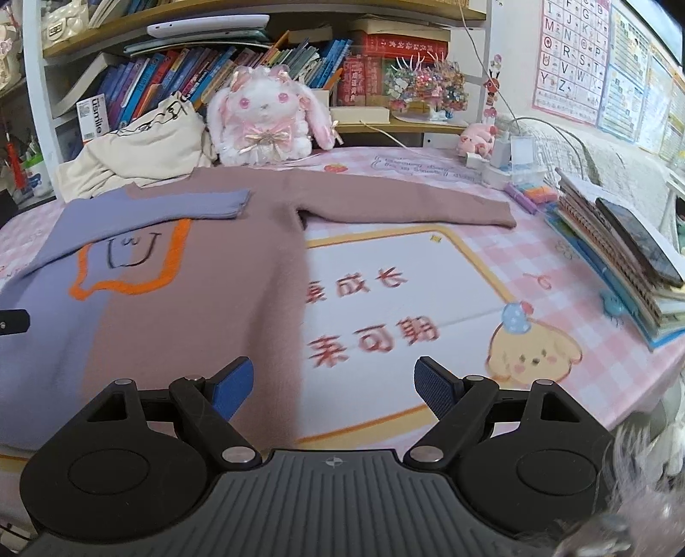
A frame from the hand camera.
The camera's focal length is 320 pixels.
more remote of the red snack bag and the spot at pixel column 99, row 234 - Not in this picture.
brown sleeve (x, y) - column 407, row 206
